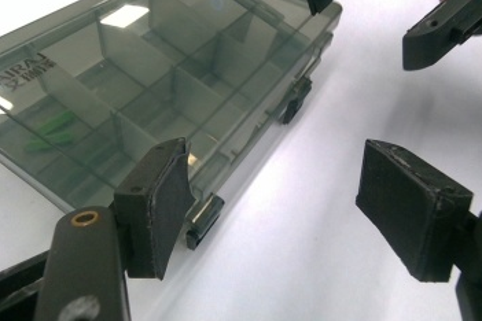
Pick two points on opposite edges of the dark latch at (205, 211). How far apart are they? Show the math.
True span ≈ 2.8 cm
Edges: (185, 240), (217, 196)
Span in pixels = √((217 - 185)² + (240 - 196)²) = 54 px
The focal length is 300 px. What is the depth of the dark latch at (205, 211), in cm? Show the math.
Depth = focal length × true span / span in pixels = 300 × 2.8 / 54 = 15.6 cm
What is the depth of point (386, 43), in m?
0.32
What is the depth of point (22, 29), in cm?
16.4
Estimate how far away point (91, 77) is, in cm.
20.7
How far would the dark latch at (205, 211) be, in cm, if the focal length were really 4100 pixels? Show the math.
Depth = focal length × true span / span in pixels = 4100 × 2.8 / 54 = 212.6 cm
